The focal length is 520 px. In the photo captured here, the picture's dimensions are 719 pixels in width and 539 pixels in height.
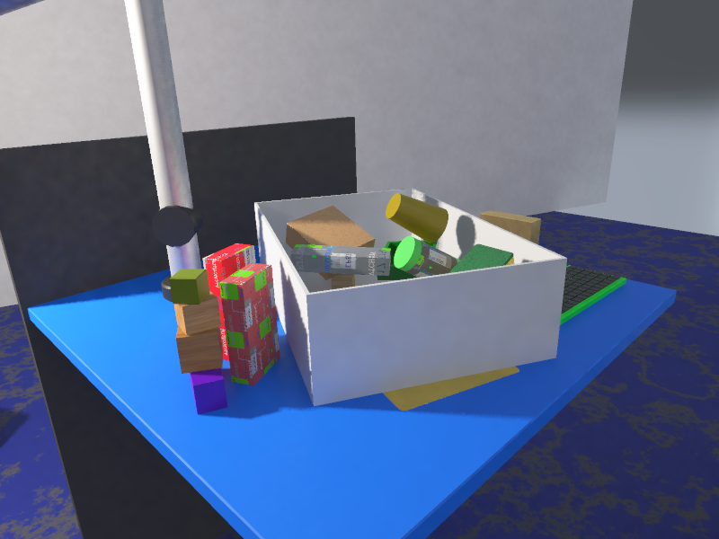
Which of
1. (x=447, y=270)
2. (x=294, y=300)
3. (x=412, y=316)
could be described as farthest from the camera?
(x=447, y=270)

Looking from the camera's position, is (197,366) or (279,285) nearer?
(197,366)

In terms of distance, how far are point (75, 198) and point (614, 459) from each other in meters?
1.912

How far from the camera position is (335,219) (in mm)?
1144

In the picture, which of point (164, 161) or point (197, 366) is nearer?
point (197, 366)

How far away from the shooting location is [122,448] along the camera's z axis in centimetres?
133.1

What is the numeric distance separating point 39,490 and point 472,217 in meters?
1.793

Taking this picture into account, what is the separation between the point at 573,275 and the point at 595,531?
94.4 cm

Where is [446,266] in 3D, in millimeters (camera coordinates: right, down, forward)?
(149, -5, 900)

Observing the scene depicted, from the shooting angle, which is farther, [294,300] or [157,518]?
[157,518]

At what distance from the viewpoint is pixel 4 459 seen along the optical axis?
1.991 meters

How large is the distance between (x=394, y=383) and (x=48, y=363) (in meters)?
0.839

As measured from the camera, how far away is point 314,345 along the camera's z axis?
27.82 inches

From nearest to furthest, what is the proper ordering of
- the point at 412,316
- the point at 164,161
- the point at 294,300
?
the point at 412,316, the point at 294,300, the point at 164,161

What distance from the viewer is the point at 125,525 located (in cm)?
138.6

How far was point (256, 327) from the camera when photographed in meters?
0.784

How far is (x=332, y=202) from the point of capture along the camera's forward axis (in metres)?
1.271

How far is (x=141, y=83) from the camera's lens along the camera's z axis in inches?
38.61

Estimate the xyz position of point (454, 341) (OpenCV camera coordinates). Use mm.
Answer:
(140, 107, 774)

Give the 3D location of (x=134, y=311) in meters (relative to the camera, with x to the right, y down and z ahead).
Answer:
(-0.461, 0.086, 1.070)

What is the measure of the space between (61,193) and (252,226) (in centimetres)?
48.9

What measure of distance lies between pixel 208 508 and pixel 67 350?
2.838 ft

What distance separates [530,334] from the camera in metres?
0.813
